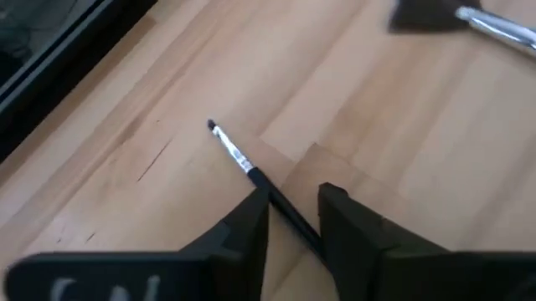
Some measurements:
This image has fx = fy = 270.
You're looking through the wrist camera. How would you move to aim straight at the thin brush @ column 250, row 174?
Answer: 1.6 centimetres to the left, 1.8 centimetres up.
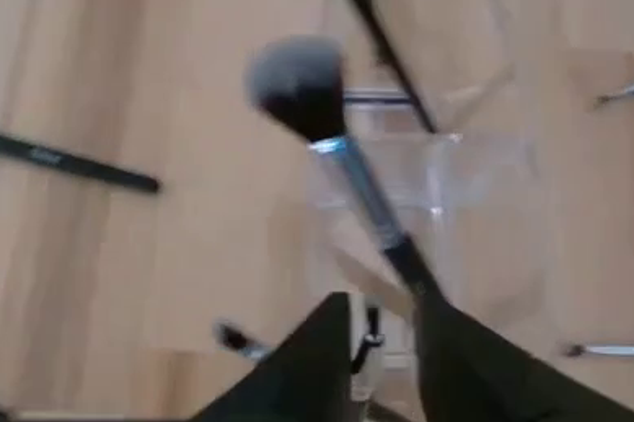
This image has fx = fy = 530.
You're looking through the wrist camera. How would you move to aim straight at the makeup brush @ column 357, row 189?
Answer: 0.5 centimetres to the left, 1.8 centimetres up.
